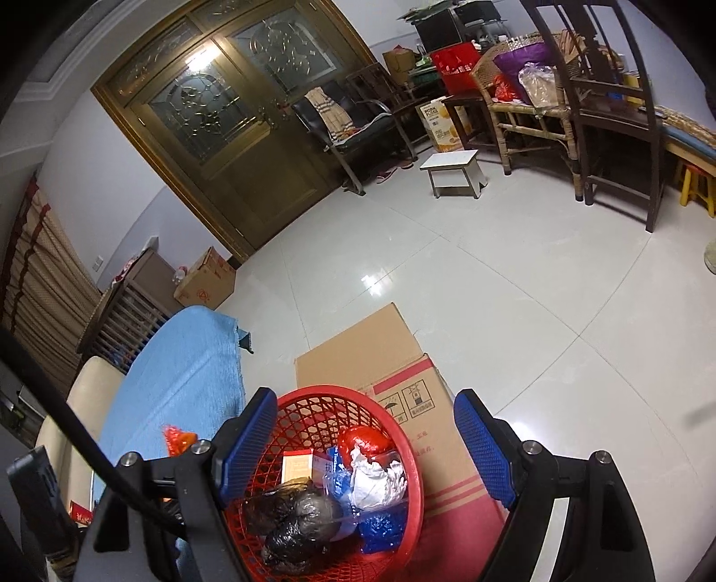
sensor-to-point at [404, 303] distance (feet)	4
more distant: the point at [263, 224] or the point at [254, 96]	point at [263, 224]
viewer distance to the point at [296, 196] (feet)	8
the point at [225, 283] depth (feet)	7
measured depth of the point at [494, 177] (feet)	4
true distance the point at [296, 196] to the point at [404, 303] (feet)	6
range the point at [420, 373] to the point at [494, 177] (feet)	5
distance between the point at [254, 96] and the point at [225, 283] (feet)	6
